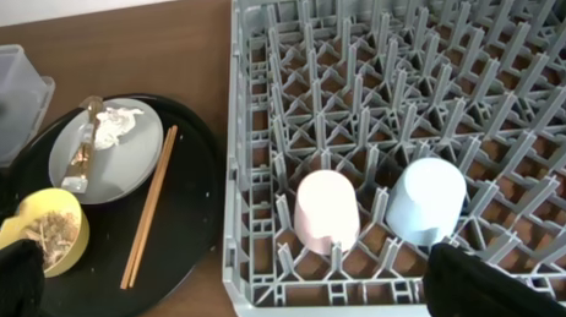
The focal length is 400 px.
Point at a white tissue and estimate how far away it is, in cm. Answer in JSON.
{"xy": [119, 123], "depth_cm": 61.7}
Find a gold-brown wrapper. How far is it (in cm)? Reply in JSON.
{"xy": [86, 147], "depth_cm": 60.2}
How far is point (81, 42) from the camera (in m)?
0.815
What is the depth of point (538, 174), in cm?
46.9
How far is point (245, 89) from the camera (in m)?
0.583
